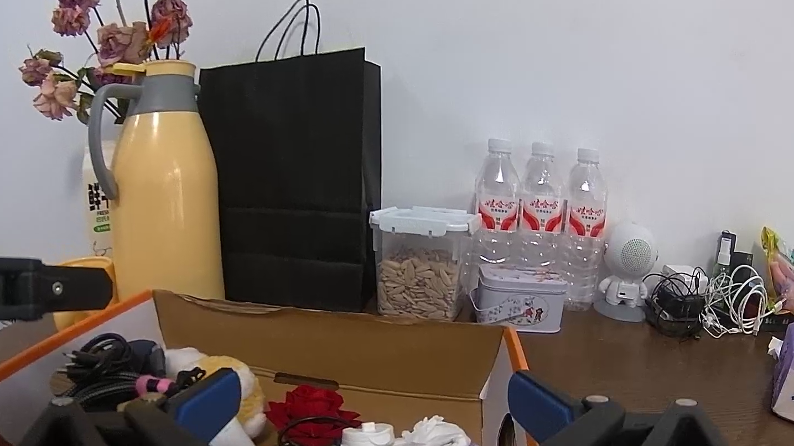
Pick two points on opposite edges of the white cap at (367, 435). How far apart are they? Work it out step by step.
Actual size ≈ 2.8 cm
Endpoints: (341, 440), (394, 432)
Size in the image = √((394 − 341)² + (440 − 432)²) = 54 px
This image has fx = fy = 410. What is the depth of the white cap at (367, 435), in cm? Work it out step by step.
Depth = focal length × actual size / size in the image = 410 × 2.8 / 54 = 21.3 cm
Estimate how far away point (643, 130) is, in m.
0.485
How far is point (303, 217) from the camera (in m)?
0.504
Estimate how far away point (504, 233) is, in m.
0.518
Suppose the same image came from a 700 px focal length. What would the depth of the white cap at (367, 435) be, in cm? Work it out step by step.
Depth = focal length × actual size / size in the image = 700 × 2.8 / 54 = 36.3 cm
